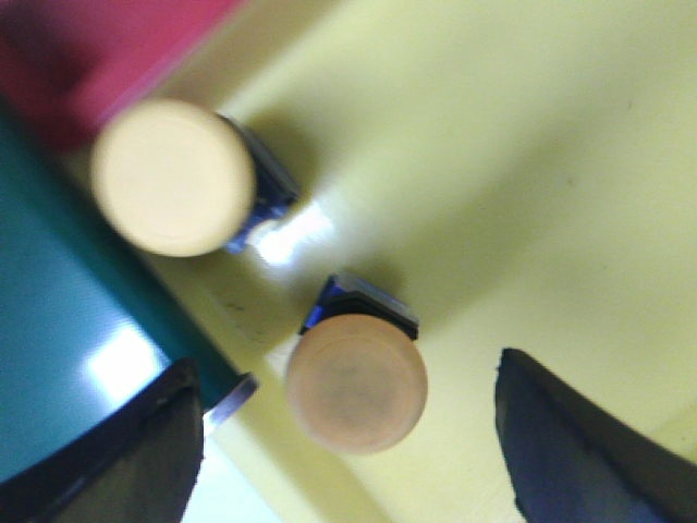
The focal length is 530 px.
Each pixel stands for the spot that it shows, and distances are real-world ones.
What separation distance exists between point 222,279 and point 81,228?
0.071 metres

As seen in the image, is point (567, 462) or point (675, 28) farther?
point (675, 28)

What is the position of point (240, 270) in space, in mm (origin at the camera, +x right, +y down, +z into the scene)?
(-42, 9, 216)

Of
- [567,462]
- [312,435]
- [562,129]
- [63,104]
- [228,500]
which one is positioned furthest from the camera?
[228,500]

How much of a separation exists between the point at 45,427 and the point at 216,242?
0.077m

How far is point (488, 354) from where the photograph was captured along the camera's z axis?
0.708 feet

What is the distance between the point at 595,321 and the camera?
212 mm

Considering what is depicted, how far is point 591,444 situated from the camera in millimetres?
77

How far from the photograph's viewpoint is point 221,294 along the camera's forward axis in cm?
21.8

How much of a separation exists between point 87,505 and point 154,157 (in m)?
0.090

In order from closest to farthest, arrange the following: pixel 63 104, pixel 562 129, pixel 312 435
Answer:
pixel 312 435 → pixel 63 104 → pixel 562 129

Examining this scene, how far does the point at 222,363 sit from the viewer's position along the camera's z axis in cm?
16.1

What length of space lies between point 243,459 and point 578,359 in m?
0.136

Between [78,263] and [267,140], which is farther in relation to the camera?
[267,140]

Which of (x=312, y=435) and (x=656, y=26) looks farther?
(x=656, y=26)

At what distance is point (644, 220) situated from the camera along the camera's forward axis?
0.207m

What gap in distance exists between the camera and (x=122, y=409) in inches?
3.57

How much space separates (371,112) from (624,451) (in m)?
0.156

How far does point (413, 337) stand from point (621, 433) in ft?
0.337

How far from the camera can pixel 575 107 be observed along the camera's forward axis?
203mm

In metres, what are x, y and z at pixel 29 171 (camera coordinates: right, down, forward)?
(-0.087, -0.021, 0.150)

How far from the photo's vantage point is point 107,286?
15.2 cm

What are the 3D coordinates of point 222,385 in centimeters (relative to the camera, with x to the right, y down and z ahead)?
(-3.6, 4.0, 15.7)
